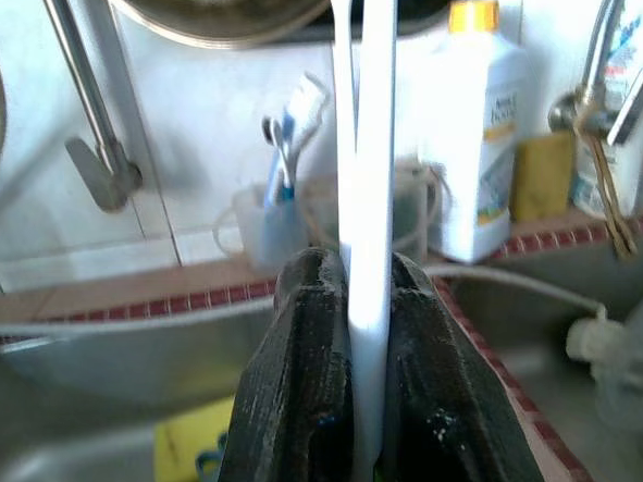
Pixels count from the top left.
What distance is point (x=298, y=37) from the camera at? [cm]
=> 38.9 cm
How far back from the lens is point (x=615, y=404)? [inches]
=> 16.8 in
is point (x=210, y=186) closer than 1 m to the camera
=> yes
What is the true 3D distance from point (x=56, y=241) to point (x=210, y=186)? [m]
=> 0.168 m
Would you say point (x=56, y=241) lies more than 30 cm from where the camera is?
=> yes
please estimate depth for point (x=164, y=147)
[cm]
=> 42.7 cm
